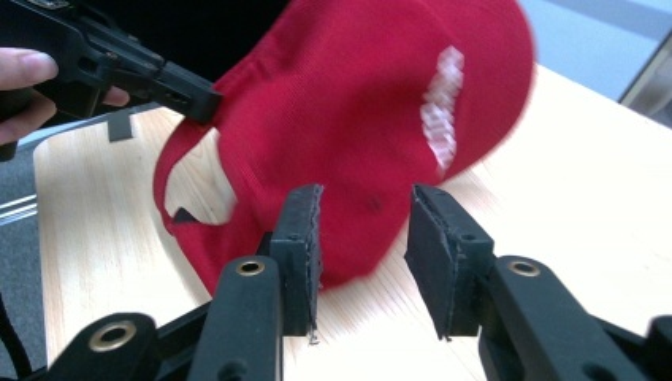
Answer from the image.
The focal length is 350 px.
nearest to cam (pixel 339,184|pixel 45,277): pixel 339,184
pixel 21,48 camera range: 18 centimetres
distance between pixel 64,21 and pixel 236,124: 10 centimetres
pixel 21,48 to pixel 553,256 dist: 36 centimetres
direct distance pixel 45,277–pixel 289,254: 25 centimetres
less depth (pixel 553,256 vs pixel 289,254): pixel 289,254
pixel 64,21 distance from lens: 18 centimetres
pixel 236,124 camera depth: 21 centimetres
